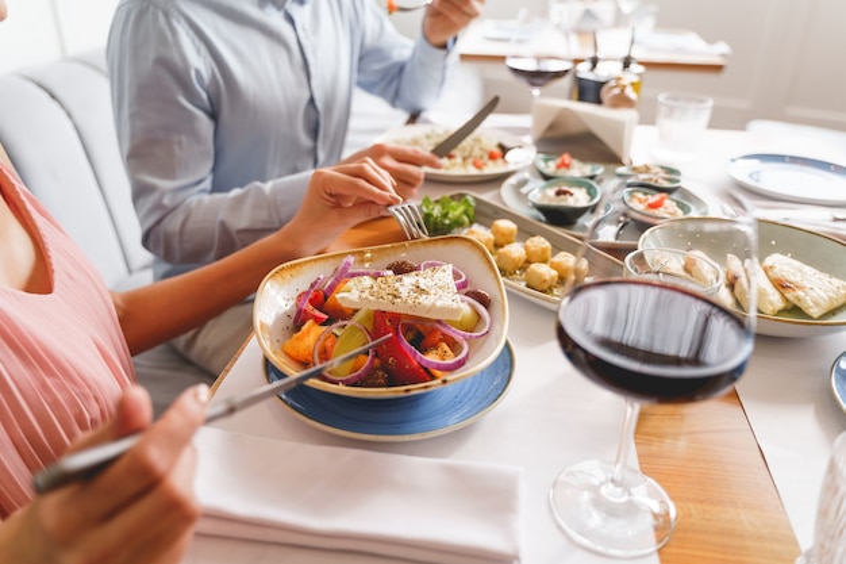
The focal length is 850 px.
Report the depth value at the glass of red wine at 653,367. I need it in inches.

about 20.3 inches

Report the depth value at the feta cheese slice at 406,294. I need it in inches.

about 25.3 inches

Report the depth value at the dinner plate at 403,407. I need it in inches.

about 24.7 inches

